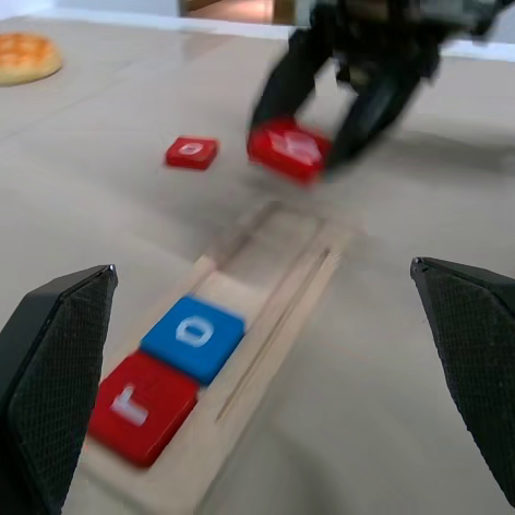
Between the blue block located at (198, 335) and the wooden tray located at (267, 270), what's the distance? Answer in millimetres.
About 57 mm.
